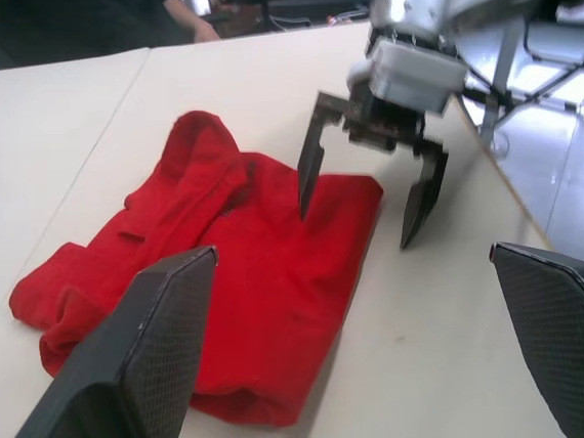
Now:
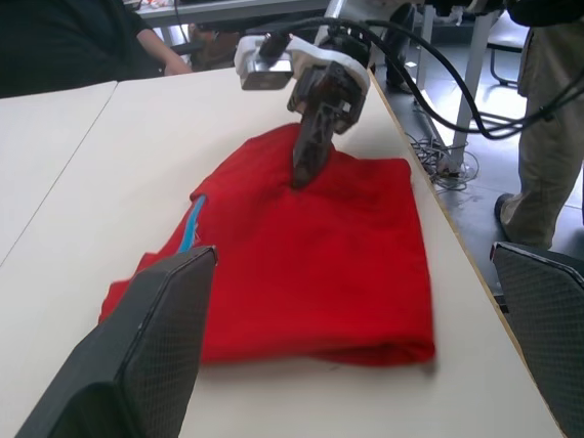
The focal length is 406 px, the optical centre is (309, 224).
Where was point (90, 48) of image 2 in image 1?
[120, 14]
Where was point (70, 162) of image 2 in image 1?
[107, 126]
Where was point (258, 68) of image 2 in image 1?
moved
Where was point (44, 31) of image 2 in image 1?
out of view
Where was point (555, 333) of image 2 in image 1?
on the gripper
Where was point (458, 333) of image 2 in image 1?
hidden
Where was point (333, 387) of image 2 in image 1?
[394, 356]
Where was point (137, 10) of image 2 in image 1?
out of view
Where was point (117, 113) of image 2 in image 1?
[151, 78]
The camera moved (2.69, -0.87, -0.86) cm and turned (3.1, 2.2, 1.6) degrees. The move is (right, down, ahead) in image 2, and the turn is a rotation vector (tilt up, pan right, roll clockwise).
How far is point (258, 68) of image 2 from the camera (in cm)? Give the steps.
In image 1: it moved, so can't triangulate
Depth ≈ 30.9 cm
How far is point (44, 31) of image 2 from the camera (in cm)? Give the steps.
In image 1: out of view, so can't triangulate
Depth ≈ 85.5 cm
